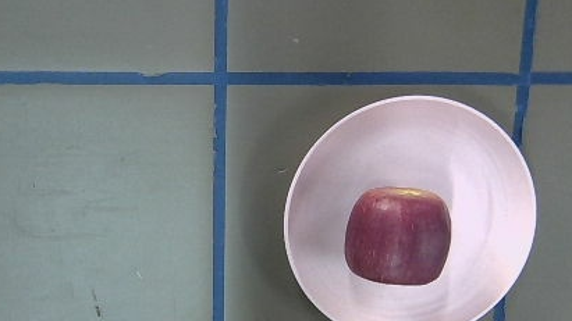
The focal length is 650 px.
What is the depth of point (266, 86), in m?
0.50
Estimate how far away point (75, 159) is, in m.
0.51
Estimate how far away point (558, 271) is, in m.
0.54
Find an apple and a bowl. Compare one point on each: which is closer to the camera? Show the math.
Apple: pixel (397, 241), depth ≈ 45.6 cm
Bowl: pixel (432, 143), depth ≈ 50.6 cm
Comparison: 45.6 < 50.6
Closer: apple
